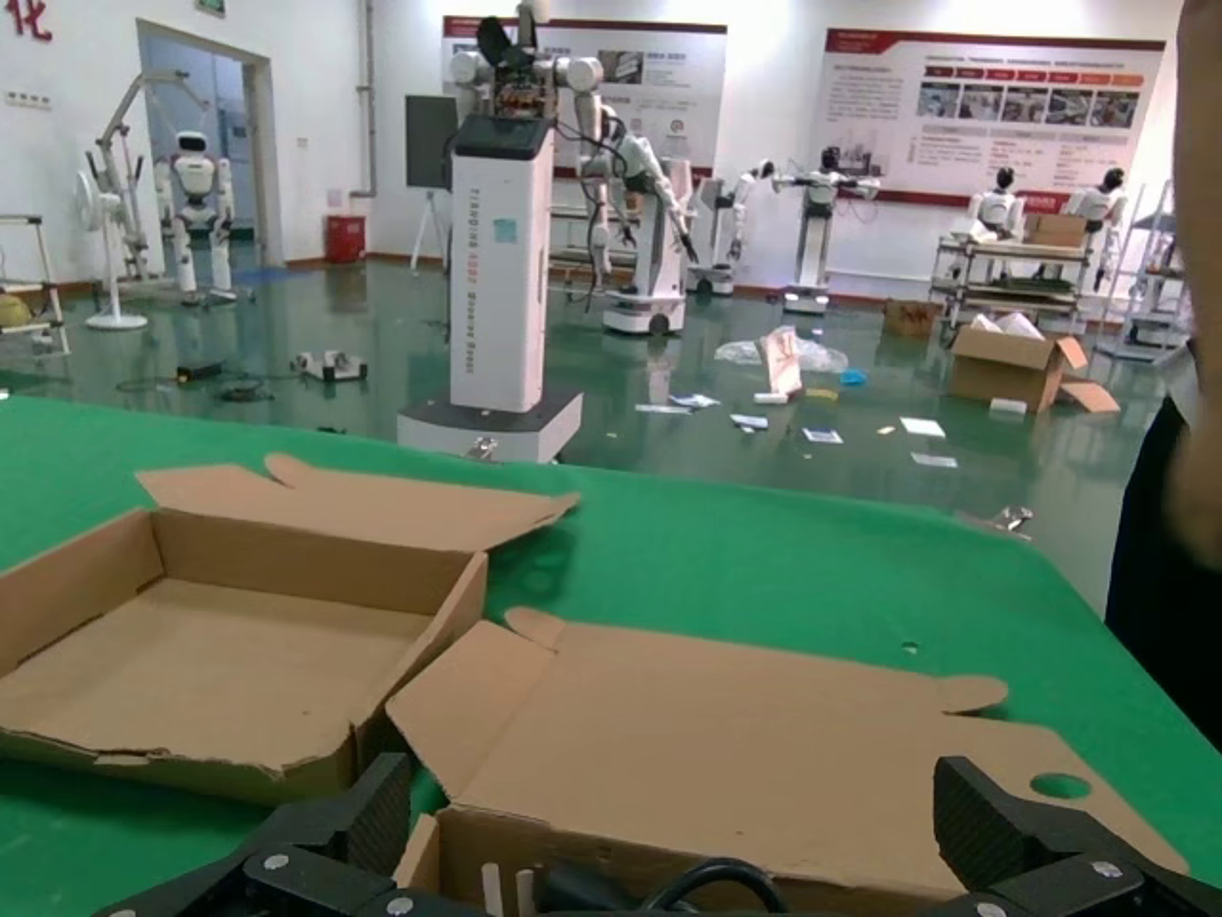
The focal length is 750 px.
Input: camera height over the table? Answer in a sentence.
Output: The lens's height over the table is 28.5 cm.
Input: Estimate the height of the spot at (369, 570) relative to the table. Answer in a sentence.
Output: The spot at (369, 570) is 2.7 cm above the table.
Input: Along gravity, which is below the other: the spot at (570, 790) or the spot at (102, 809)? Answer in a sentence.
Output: Of the spot at (570, 790) and the spot at (102, 809), the spot at (102, 809) is lower.
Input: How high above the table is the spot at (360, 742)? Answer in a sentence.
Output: The spot at (360, 742) is 4.7 cm above the table.
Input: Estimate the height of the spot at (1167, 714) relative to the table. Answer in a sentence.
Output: Measured up from the table, the spot at (1167, 714) is at 0.0 cm.
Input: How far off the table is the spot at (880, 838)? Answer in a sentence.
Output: Relative to the table, the height of the spot at (880, 838) is 4.5 cm.
